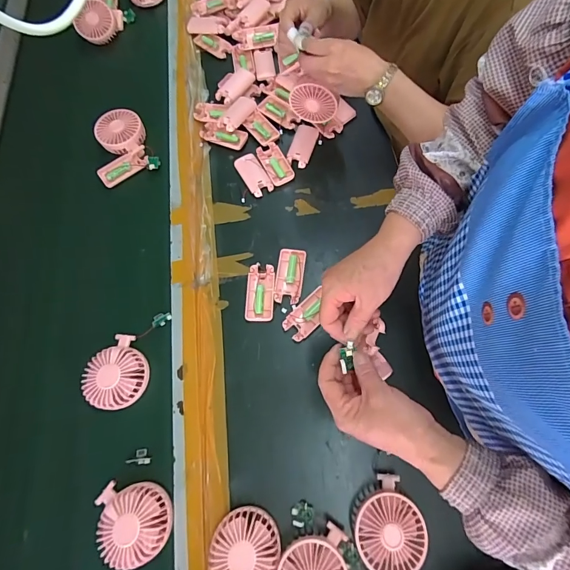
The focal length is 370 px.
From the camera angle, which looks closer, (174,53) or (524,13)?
(524,13)

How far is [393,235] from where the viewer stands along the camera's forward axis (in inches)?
14.14

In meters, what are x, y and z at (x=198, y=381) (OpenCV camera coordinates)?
(-0.131, 0.143, 0.611)

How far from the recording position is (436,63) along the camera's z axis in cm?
54.0

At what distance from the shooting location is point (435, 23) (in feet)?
1.682

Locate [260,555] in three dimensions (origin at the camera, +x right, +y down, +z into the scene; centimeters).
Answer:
(-2.8, 32.6, 51.4)

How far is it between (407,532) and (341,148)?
0.631 metres

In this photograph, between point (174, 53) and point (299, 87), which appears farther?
point (174, 53)

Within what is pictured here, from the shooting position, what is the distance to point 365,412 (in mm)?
359

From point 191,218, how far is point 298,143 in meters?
0.258

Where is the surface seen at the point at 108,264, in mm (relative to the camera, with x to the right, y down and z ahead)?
(-364, -50, 795)

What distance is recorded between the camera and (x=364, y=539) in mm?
518

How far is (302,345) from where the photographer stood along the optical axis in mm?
616

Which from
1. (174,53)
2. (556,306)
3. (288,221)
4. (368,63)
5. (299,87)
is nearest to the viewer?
(556,306)

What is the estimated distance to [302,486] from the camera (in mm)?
570

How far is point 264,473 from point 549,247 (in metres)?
0.497

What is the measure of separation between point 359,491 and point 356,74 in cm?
60.1

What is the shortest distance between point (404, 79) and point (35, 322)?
2.588 feet

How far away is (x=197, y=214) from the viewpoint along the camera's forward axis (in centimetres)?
69.7

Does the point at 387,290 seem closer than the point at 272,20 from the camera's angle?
Yes

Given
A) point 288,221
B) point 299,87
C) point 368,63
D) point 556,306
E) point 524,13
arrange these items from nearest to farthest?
point 556,306 → point 524,13 → point 368,63 → point 299,87 → point 288,221

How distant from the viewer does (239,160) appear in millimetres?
715

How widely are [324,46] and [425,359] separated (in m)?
0.475
